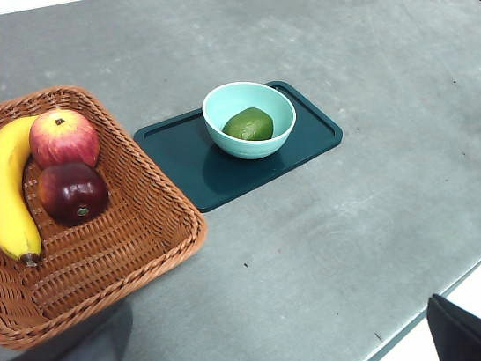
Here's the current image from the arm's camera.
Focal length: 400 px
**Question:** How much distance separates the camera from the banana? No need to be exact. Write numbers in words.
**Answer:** forty centimetres

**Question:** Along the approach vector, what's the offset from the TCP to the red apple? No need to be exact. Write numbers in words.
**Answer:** thirty-two centimetres

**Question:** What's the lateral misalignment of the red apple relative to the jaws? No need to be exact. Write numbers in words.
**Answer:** left twenty-three centimetres

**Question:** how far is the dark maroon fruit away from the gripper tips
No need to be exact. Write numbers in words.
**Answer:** thirty-five centimetres

